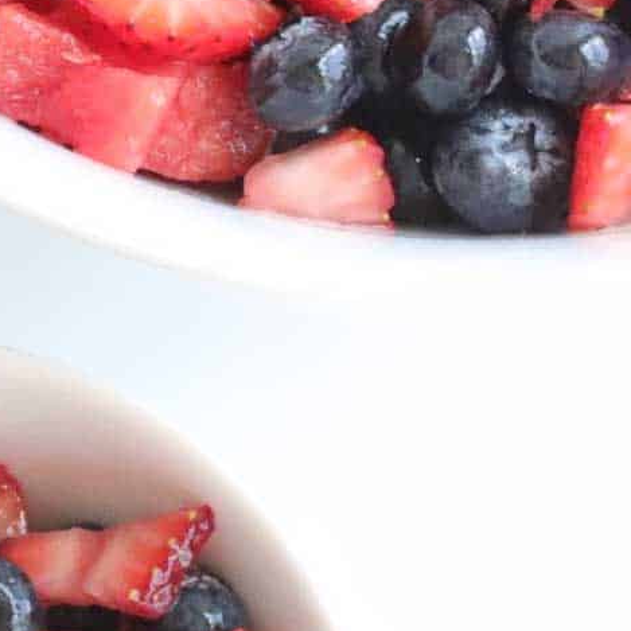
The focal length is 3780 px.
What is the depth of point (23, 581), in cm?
44.8
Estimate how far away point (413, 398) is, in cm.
49.5
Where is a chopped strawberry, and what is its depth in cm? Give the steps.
Pixel: (116, 561)
Opposite edges: (22, 572), (203, 548)
Span in the image = sqrt((203 - 22)**2 + (572 - 548)**2) = 183 px
Real span ~ 2.2 cm
Distance from the camera = focal length * real span / span in the image = 3780 * 2.2 / 183 = 45.4 cm
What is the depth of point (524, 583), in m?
0.495
